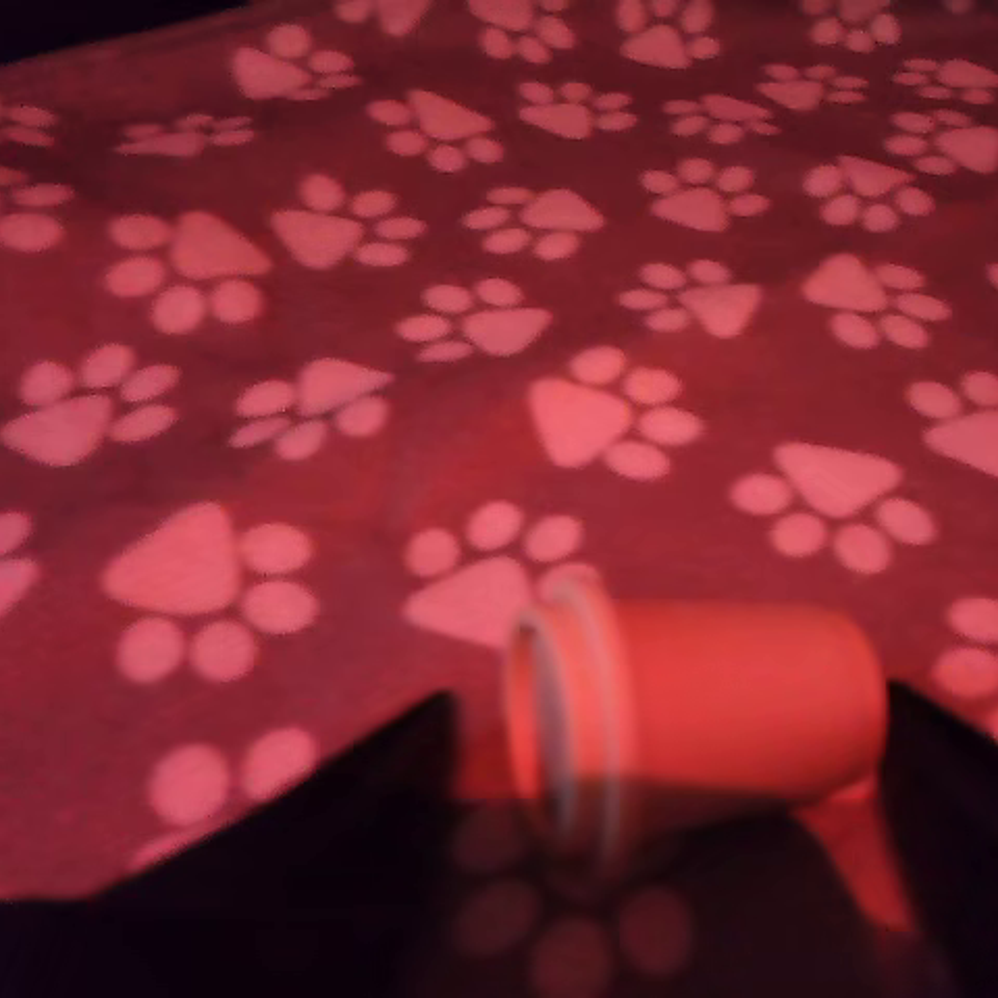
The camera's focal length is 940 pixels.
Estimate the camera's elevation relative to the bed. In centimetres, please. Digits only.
12.1
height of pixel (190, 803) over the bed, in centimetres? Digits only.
0.0
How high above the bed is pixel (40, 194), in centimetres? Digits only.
1.6
